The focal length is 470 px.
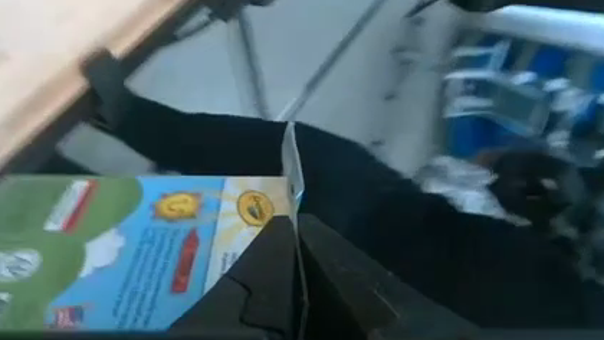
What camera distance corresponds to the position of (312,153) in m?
0.82

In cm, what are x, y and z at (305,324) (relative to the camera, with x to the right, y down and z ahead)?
(0.0, 3.0, 9.2)

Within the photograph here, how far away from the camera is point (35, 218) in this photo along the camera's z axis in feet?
0.41

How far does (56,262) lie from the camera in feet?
0.37

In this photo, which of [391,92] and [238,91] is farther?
[391,92]

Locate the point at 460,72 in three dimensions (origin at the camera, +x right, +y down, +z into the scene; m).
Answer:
(1.139, -0.706, 3.481)

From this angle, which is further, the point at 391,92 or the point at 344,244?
the point at 391,92

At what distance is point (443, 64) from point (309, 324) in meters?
4.04

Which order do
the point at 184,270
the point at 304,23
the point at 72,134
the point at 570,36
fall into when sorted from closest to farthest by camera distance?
the point at 184,270
the point at 72,134
the point at 304,23
the point at 570,36

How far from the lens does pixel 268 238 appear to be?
9.1 centimetres

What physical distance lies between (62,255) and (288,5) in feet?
6.87

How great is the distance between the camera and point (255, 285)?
0.07 metres

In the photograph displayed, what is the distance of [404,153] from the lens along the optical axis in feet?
13.71

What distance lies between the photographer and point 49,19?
28.8 centimetres

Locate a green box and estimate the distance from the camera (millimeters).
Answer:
(128, 257), 116 millimeters

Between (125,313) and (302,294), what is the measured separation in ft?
0.14

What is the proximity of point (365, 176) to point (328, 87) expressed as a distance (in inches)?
78.70

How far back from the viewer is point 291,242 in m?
0.09
